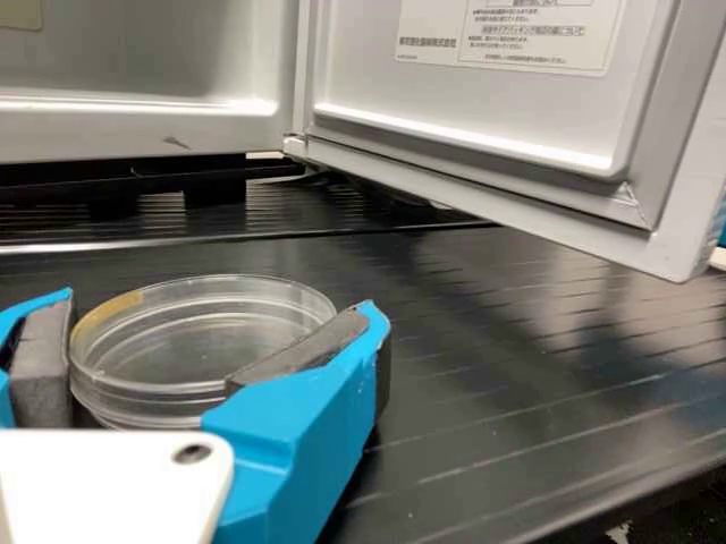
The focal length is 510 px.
How far away from the viewer does the point at (563, 511) sit?
Answer:
6.1in.
How far away from the viewer does the point at (523, 322) sit?
Answer:
10.7in.
How far away from the viewer does the point at (644, 319) sit?
Answer:
11.4in.
How far away from the viewer does the point at (454, 324) sit?
Answer:
10.4in.
How far away from the viewer does the point at (607, 158) sit?
Answer:
9.6in.
